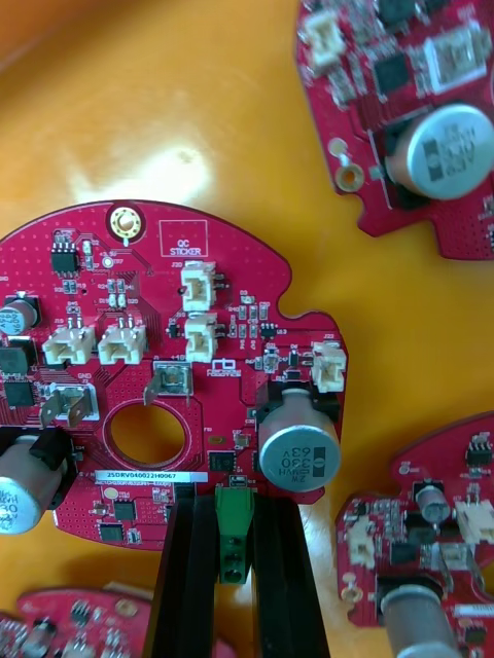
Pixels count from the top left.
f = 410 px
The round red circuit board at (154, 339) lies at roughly 91 mm from the camera.
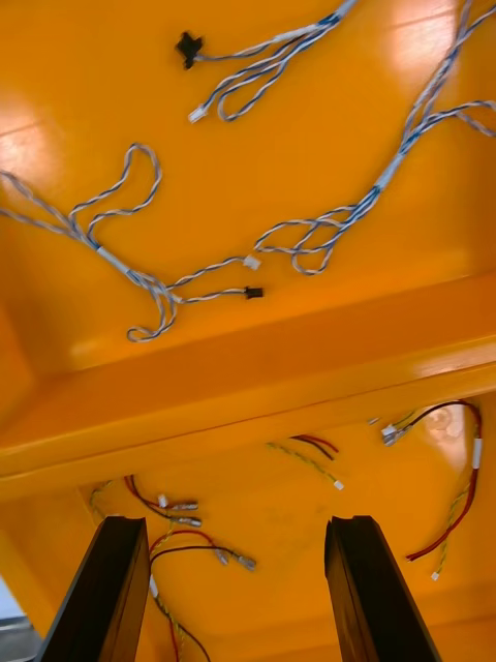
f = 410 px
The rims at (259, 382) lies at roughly 194 mm from the camera.
